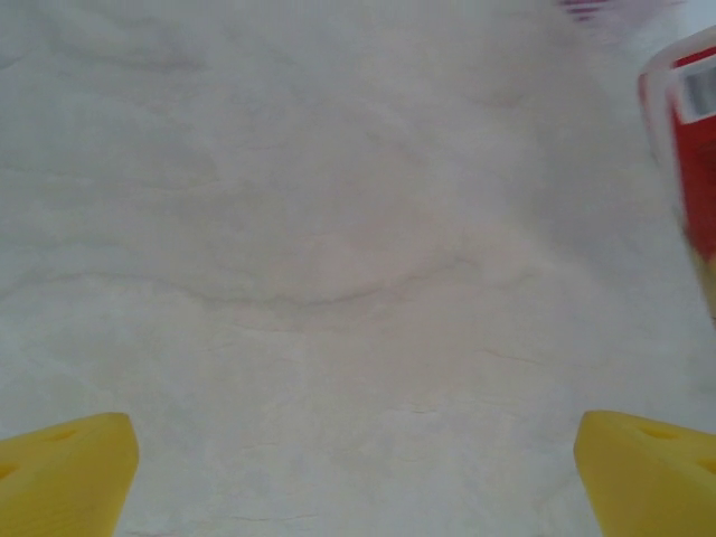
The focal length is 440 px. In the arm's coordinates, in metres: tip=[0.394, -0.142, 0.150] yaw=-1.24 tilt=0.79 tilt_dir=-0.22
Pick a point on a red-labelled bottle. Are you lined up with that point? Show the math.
Red-labelled bottle: at (694, 168)
Going straight down, the gripper lands at: (220, 392)
Error right in the image ≈ 0.133 m
Error up in the image ≈ 0.083 m
Image right, in the arm's axes = (cos(yaw), sin(yaw)) = (cos(-1.24), sin(-1.24)) = (0.325, -0.946)
Image up, in the arm's axes = (-sin(yaw), cos(yaw)) = (0.946, 0.325)
Move = error right × image right + error up × image up = 0.133 × (0.325, -0.946) + 0.083 × (0.946, 0.325) = (0.122, -0.099) m
Goal = tip + move = (0.394, -0.142) + (0.122, -0.099) = (0.516, -0.241) m
Length of the move = √(0.122² + (-0.099)²) = 0.157 m
Lined up (within 0.02 m)? 0.157 ≥ 0.02, so no
